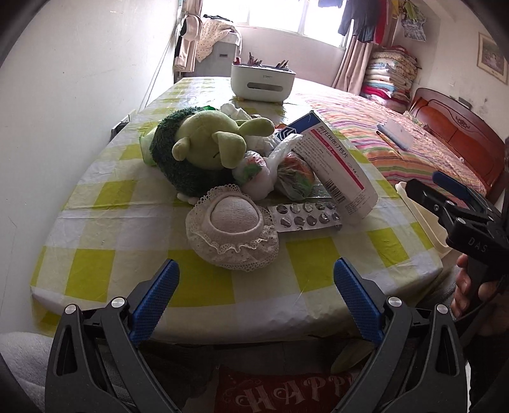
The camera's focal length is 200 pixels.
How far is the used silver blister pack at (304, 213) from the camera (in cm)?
21.5
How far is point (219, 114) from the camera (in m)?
0.166
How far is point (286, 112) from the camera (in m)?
0.522
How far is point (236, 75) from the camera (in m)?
0.492
